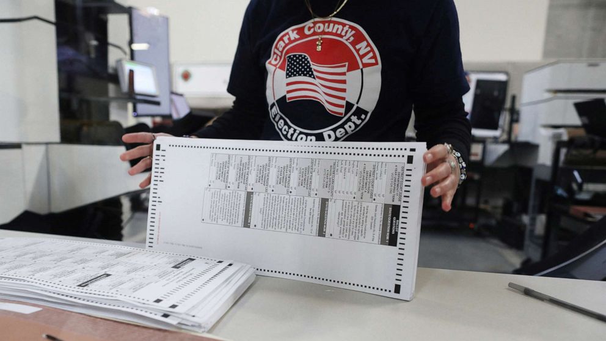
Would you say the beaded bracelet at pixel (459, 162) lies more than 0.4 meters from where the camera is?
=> Yes
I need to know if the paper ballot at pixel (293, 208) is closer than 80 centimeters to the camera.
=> Yes
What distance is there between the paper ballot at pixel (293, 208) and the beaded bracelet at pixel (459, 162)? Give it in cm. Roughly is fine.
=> ~25 centimeters
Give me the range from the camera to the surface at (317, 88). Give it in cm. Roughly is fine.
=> ~73 centimeters
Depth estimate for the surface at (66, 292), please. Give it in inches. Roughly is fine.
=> ~18 inches
